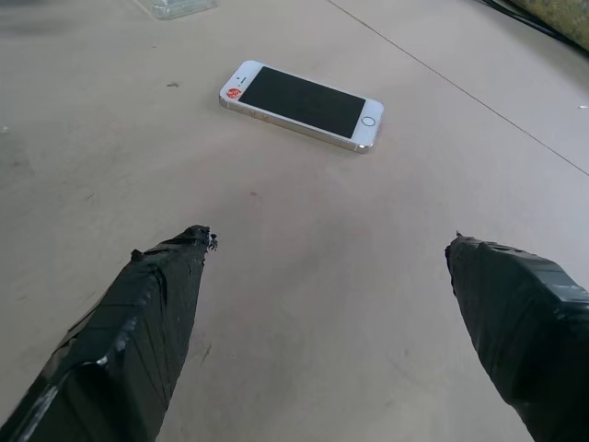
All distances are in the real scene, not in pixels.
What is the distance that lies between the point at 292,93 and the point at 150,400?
0.759 feet

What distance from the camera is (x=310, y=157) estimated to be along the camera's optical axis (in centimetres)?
23.3

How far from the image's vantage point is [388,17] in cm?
34.6

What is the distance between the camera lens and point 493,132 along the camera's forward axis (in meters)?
0.266

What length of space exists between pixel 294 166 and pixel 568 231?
0.171 meters

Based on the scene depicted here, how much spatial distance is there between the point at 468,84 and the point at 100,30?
11.90 inches

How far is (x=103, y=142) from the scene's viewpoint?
0.224 metres

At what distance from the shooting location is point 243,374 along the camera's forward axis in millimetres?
157

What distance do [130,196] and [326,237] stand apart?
11.3 centimetres

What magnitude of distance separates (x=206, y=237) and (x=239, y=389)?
0.087 metres

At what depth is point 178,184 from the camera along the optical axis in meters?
0.212

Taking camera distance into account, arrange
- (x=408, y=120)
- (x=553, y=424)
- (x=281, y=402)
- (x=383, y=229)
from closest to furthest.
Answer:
(x=553, y=424) → (x=281, y=402) → (x=383, y=229) → (x=408, y=120)

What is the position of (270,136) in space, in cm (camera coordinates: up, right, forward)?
(5.6, -1.3, 24.2)

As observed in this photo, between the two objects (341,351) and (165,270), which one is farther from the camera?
(341,351)

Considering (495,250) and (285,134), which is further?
(285,134)

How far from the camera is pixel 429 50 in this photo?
1.055 feet

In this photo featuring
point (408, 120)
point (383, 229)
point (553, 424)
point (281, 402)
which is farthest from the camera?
point (408, 120)

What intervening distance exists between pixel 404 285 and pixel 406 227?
36 millimetres

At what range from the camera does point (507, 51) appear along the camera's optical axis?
0.342m

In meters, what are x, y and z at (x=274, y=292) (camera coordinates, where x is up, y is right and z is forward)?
(-0.036, -0.008, 0.179)

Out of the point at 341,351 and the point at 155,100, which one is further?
the point at 155,100

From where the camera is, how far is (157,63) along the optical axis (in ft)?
0.879

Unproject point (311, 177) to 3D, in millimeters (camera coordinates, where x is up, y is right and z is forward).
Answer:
(27, 13, 225)
